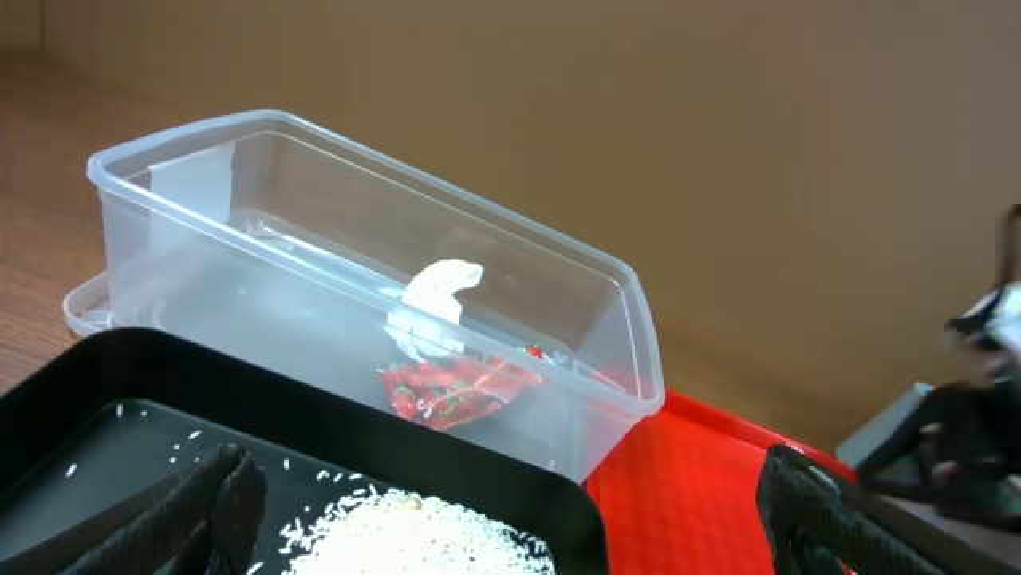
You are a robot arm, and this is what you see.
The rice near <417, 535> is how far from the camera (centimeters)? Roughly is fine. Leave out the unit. 26
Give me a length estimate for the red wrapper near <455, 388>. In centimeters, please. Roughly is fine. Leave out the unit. 8
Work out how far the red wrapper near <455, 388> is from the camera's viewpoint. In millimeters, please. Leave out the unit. 274
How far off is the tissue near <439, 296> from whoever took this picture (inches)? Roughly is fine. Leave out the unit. 15
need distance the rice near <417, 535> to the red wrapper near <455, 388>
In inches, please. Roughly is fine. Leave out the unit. 3
